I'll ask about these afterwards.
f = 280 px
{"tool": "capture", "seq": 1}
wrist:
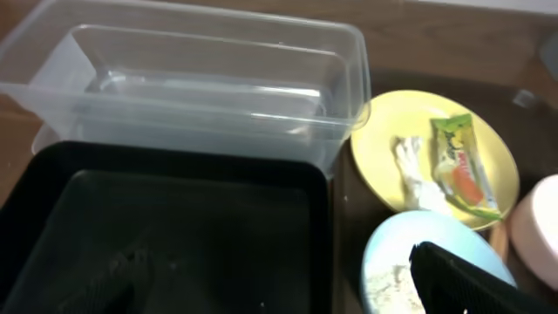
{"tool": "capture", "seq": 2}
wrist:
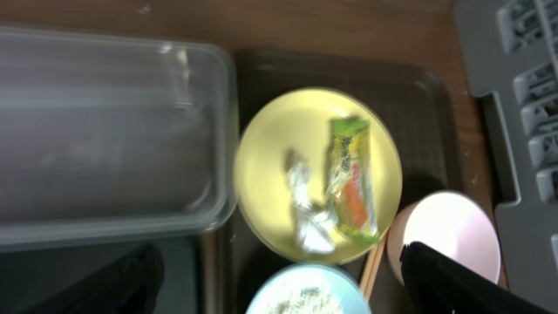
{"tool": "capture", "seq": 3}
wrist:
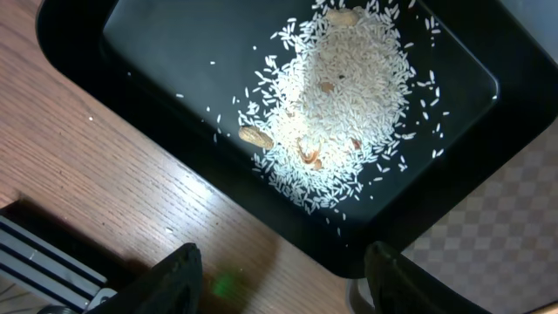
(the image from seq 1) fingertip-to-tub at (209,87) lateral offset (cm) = left: 9.2
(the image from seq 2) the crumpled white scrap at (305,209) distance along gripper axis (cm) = 17.0
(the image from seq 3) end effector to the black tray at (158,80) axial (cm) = 14.0
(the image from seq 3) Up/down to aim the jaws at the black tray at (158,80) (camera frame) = up
